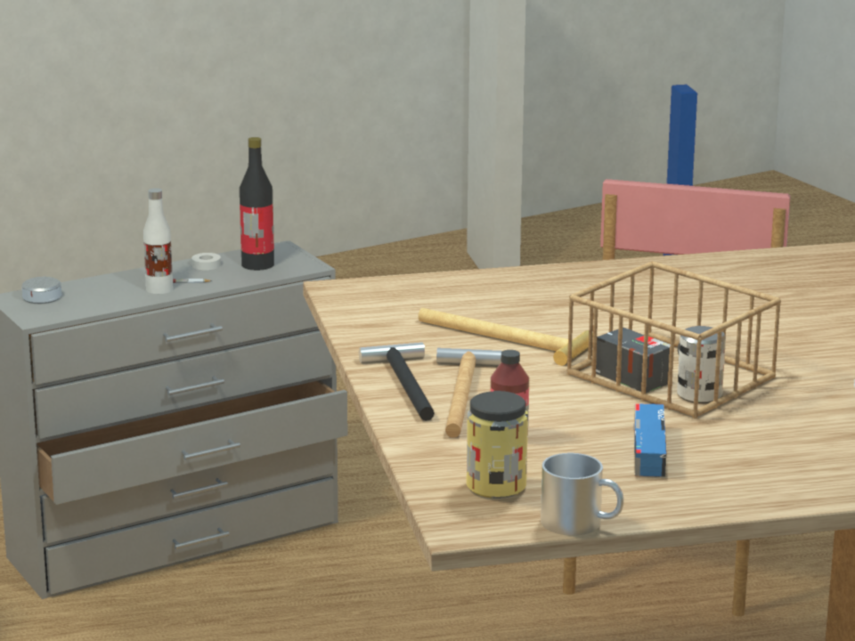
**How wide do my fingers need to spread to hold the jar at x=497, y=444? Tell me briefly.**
Roughly 0.09 m.

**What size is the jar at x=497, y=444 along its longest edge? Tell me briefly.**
It's 0.16 m long.

